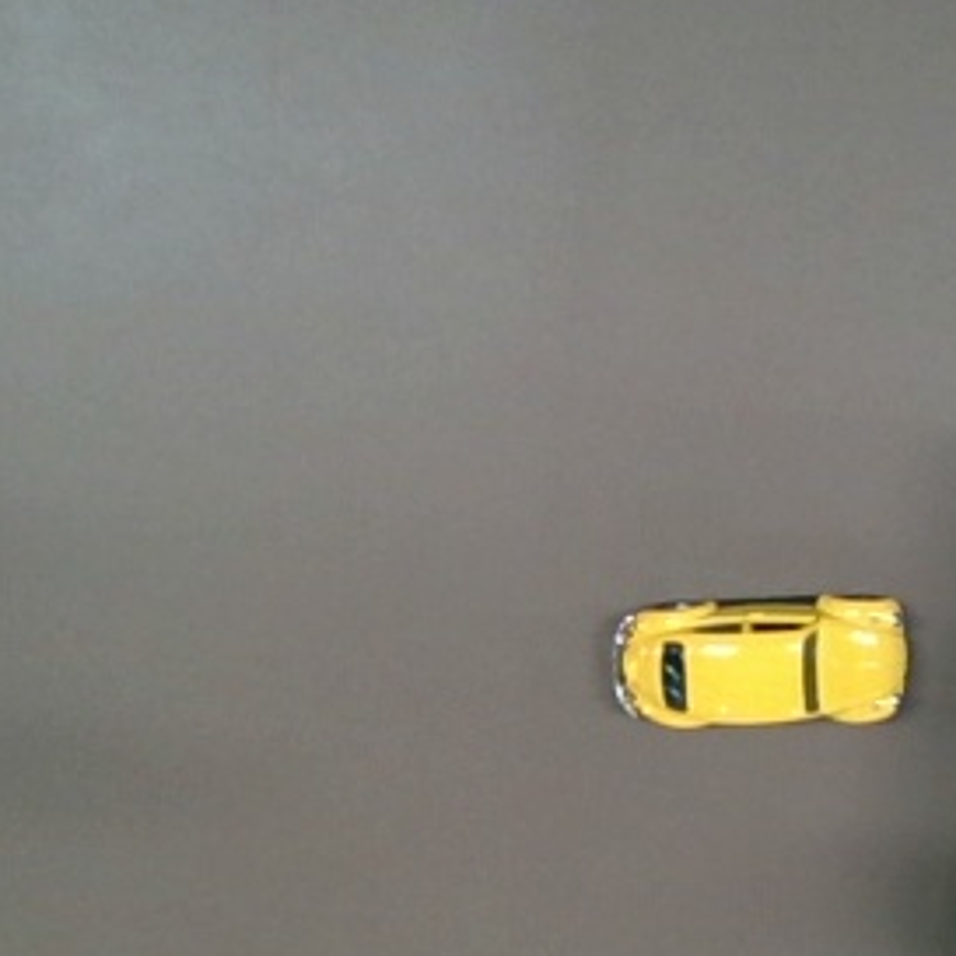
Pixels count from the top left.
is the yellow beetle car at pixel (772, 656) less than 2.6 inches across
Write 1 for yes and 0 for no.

1

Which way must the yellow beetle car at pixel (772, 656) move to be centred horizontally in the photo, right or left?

left

